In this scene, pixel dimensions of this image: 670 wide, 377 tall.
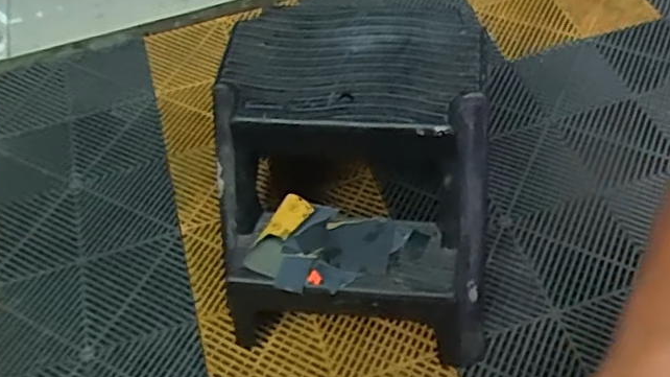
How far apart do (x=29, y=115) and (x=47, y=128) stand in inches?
2.71

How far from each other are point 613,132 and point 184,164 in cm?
90.8

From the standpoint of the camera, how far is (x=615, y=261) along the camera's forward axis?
118.7 cm

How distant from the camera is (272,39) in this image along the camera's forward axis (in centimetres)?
100.0

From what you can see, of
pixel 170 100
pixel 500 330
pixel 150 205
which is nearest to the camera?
pixel 500 330

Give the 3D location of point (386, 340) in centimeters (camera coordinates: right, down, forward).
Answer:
(8.9, 26.3, 112.9)

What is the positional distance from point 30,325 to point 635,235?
1.133 metres

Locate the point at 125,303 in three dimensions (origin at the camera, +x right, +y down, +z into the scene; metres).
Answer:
(-0.388, 0.213, 1.219)

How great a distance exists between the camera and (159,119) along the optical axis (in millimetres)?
1476

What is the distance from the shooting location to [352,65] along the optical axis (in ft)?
3.123

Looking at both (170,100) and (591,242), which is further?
(170,100)

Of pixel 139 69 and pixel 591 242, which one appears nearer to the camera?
pixel 591 242

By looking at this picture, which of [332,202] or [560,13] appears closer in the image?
[332,202]

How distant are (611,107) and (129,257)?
103.7cm

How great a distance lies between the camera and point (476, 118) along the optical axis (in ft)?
2.966

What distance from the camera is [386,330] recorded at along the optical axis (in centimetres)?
113.7

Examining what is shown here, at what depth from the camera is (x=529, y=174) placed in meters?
1.303

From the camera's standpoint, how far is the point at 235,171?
1000 mm

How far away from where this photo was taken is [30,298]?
48.82 inches

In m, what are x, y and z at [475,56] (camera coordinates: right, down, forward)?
(0.203, -0.190, 0.940)

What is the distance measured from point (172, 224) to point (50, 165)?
1.118 ft

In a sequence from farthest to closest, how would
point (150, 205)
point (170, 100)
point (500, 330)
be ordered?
point (170, 100) → point (150, 205) → point (500, 330)

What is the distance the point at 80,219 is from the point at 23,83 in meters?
0.454
